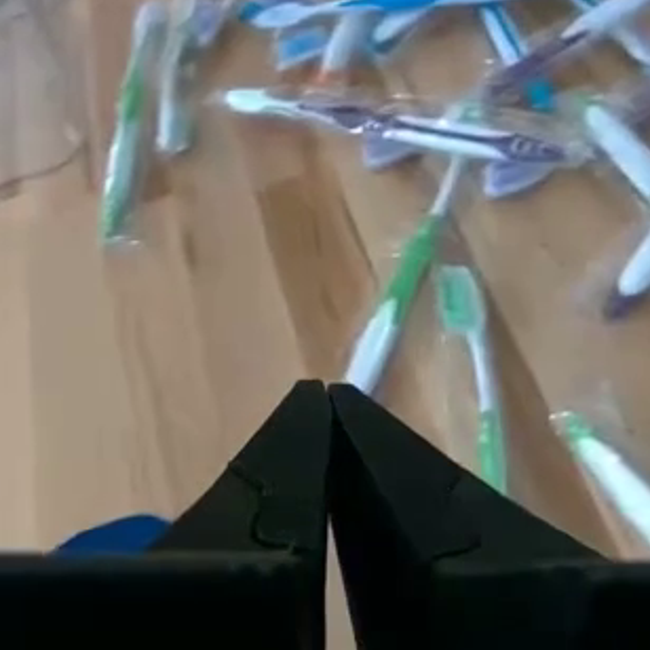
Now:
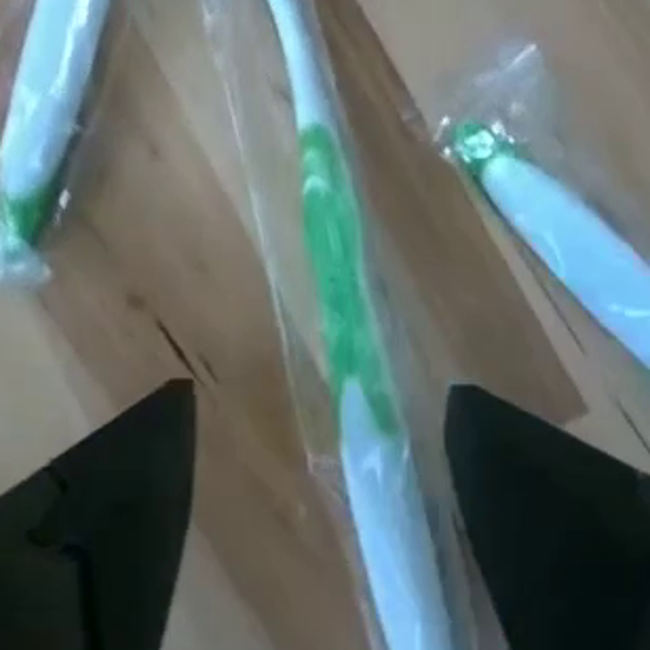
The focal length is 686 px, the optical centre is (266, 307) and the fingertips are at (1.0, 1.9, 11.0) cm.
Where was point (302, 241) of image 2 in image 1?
[474, 466]
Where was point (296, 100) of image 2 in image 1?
[480, 397]
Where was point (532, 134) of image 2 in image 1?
[611, 427]
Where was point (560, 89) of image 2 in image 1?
[631, 405]
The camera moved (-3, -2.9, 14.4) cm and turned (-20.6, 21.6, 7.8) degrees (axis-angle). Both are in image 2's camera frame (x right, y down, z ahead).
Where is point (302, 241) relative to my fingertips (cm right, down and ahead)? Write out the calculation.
Same point in image 1: (474, 466)
Lens distortion: small
With the camera's turn undone = (474, 466) rotated by (20.6, -21.6, -7.8) degrees = (208, 202)
Disparity in x = 208 − 302 = -94 px
Pixels from centre = 208 − 266 = -58 px
Depth = (focal length × move right − pixels from centre × move ahead) / disparity = (686 × (-3) − (-58) × 14.4) / (-94) = (-2058 − (-835.2)) / (-94) = -1222.8 / (-94) = 13.0 cm
Right of the camera = (x − centre x) × depth / focal length = (302 − 266) × 13.0 / 686 = 0.7 cm
Down from the camera = (y − centre y) × depth / focal length = (241 − 307) × 13.0 / 686 = -1.3 cm
Offset = (right, down, depth) − fingertips = (0.7, -1.3, 13.0) − (1.0, 1.9, 11.0) = (-0.3, -3.2, 2.0) cm
Between the fingers? no
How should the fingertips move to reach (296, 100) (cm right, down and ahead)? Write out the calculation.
Same point in image 1: (480, 397)
Lens distortion: small
With the camera's turn undone = (480, 397) rotated by (20.6, -21.6, -7.8) degrees = (207, 134)
Disparity in x = 207 − 296 = -89 px
Pixels from centre = 207 − 266 = -59 px
Depth = (focal length × move right − pixels from centre × move ahead) / disparity = (686 × (-3) − (-59) × 14.4) / (-89) = (-2058 − (-849.6)) / (-89) = -1208.4 / (-89) = 13.6 cm
Right of the camera = (x − centre x) × depth / focal length = (296 − 266) × 13.6 / 686 = 0.6 cm
Down from the camera = (y − centre y) × depth / focal length = (100 − 307) × 13.6 / 686 = -4.1 cm
Offset = (right, down, depth) − fingertips = (0.6, -4.1, 13.6) − (1.0, 1.9, 11.0) = (-0.4, -6.0, 2.6) cm
Between the fingers? no
